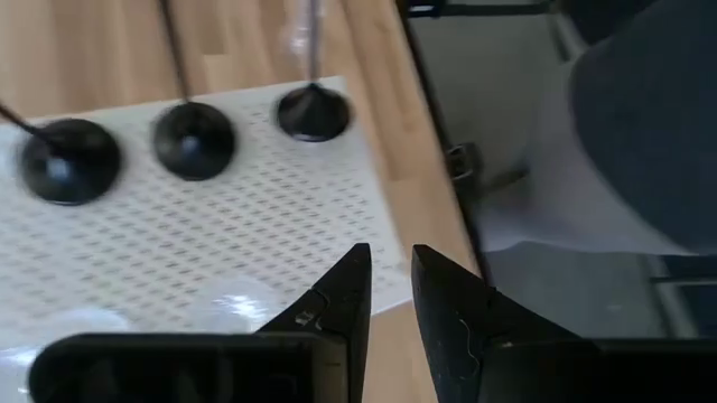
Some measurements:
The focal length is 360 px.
Taking the surface at (175, 294) as the reference, the surface at (455, 172) is farther away by 26.3 centimeters.
Measured from the camera, the surface at (492, 101) is 178.1 centimeters away.
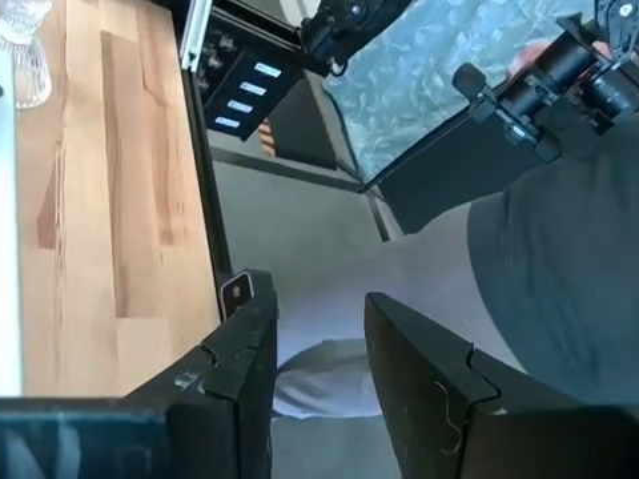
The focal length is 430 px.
Taking the surface at (233, 61) as the reference, the surface at (328, 121) is farther away by 191.7 centimeters.
Measured from the camera, the surface at (393, 194) is 251.6 centimeters away.
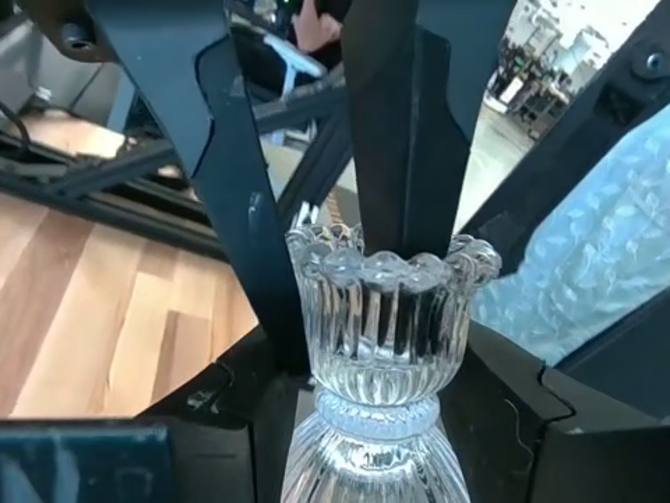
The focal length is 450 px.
Taking the surface at (307, 463) as the reference, the surface at (540, 355) is farther away by 212.8 centimeters.
Measured from the camera, the surface at (472, 424) is 7.8 centimeters away.
